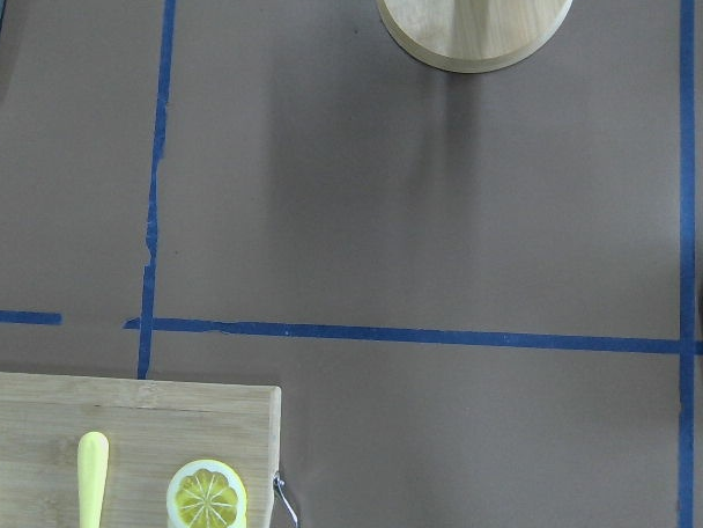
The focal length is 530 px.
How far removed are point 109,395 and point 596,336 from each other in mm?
364

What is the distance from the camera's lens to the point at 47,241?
438 millimetres

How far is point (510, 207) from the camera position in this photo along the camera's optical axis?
1.308ft

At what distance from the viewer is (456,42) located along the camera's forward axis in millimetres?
401

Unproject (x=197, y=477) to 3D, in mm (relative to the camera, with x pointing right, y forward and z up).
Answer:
(-111, 385, -154)

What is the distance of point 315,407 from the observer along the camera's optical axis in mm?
403

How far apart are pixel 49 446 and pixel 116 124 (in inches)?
10.16

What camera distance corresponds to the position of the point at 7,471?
0.409 m

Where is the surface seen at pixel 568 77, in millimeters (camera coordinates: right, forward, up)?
(163, 401, 140)

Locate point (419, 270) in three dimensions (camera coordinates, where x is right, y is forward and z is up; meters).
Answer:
(0.051, 0.403, -0.005)

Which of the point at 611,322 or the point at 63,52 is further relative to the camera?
the point at 63,52

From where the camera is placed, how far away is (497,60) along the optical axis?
15.79 inches

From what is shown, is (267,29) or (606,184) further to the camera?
(267,29)

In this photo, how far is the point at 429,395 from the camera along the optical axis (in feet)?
1.296

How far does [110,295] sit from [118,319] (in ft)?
0.065

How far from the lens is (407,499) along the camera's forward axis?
391mm

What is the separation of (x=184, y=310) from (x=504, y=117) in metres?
0.288

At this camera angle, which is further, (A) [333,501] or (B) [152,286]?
(B) [152,286]

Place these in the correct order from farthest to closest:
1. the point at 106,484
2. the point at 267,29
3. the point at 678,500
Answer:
1. the point at 267,29
2. the point at 106,484
3. the point at 678,500

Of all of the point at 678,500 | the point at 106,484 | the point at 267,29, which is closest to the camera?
the point at 678,500

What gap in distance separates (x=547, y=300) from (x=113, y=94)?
14.99 inches

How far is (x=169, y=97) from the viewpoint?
0.435m

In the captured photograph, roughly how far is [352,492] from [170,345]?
0.179 metres
